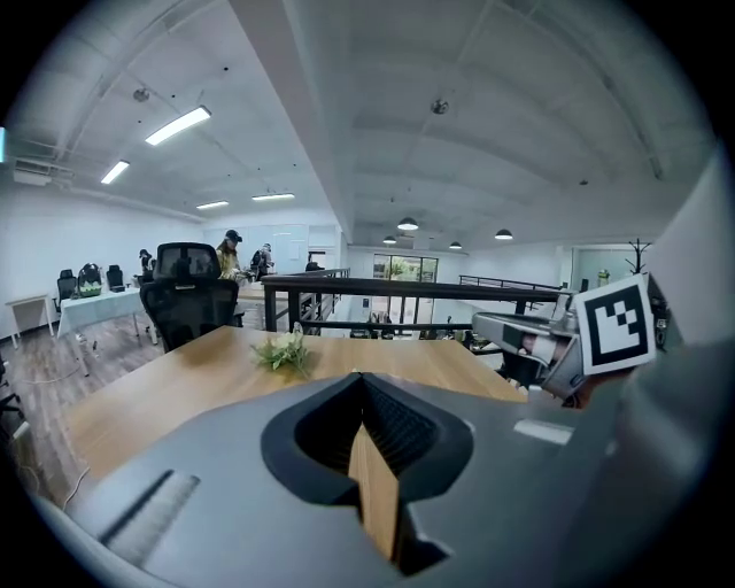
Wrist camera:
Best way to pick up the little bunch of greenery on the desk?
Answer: Close gently around it with light force so the leaves and petals don't get crushed.
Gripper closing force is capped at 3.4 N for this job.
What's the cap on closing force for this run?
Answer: The closing force is capped at 3.4 N.
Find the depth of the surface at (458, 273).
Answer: 6.25 metres
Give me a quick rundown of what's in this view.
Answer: It's a bright, open office with white walls, strip lights and dome pendant lamps, seen over a gripper above a wooden desk. A black mesh chair stands by the desk, a dark railing runs behind it, and a few people are working in the background on the left. On the right there's another gripper-like device with a black-and-white square marker on it.
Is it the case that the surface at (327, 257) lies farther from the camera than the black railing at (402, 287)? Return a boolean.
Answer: True
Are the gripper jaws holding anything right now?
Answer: No, they're empty.
